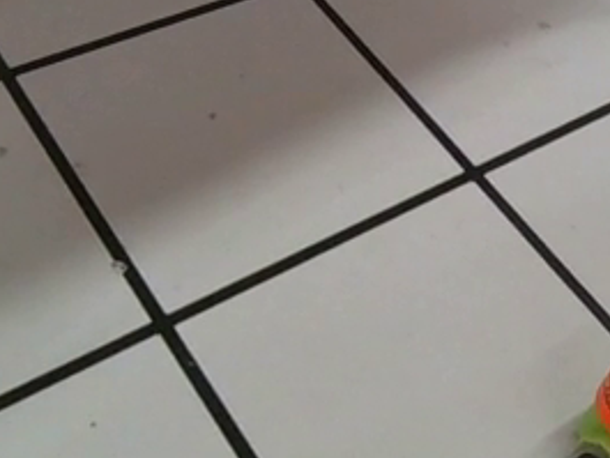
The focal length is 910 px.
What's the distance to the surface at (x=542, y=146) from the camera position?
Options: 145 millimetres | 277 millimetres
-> 277 millimetres
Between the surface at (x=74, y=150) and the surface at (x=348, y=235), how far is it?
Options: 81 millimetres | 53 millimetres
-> 81 millimetres
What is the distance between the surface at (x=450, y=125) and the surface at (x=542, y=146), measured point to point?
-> 29 millimetres
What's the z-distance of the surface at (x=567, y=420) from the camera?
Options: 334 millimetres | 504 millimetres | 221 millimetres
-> 221 millimetres
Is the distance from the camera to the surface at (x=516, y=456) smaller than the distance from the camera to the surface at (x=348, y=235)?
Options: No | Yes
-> Yes
